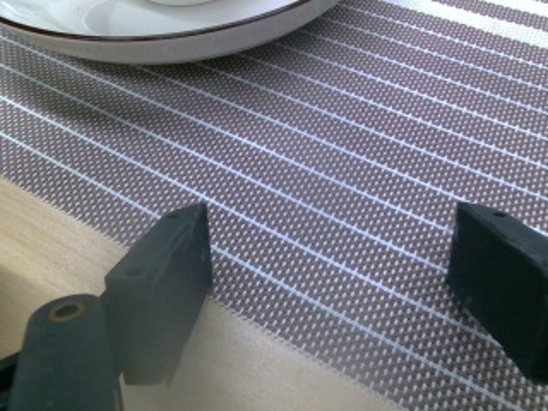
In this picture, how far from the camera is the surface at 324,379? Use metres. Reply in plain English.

The surface at 324,379 sits about 0.093 metres away.

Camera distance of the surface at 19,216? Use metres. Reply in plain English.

I'd estimate 0.123 metres.

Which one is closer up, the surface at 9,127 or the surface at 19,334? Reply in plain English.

It's the surface at 19,334.

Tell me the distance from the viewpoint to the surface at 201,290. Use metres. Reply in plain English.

It's roughly 0.101 metres from the lens.

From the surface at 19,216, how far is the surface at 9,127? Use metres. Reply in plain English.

Around 0.042 metres, point to point.

